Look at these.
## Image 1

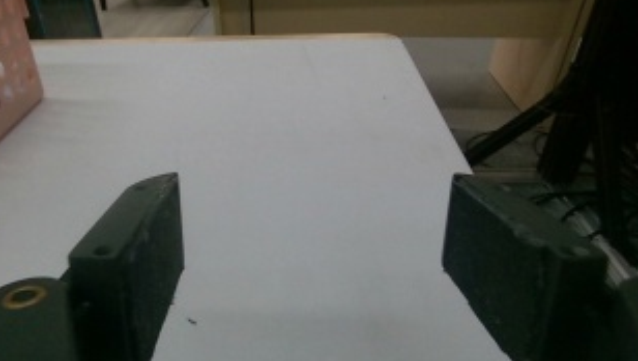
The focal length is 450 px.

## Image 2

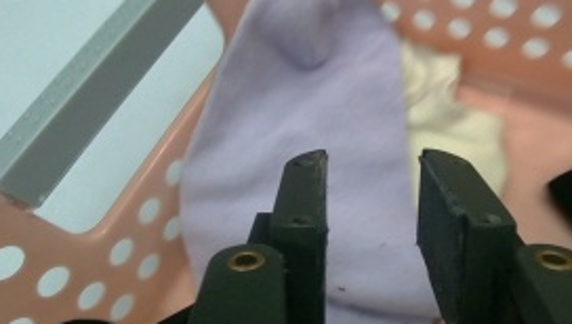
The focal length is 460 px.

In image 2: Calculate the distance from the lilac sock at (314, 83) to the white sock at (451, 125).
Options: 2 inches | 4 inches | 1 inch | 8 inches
2 inches

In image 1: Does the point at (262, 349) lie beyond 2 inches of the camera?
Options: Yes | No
Yes

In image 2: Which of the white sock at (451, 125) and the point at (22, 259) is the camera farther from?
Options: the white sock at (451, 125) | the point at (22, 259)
the white sock at (451, 125)

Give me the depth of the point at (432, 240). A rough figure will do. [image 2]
4 inches

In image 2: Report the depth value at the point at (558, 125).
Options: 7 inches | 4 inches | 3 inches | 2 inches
7 inches

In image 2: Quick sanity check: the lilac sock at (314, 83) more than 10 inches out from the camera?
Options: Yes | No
No

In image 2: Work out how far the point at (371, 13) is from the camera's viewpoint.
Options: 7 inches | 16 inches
7 inches

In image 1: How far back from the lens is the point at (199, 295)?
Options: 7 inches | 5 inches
7 inches

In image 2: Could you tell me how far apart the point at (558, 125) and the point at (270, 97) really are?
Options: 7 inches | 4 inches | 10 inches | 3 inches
4 inches

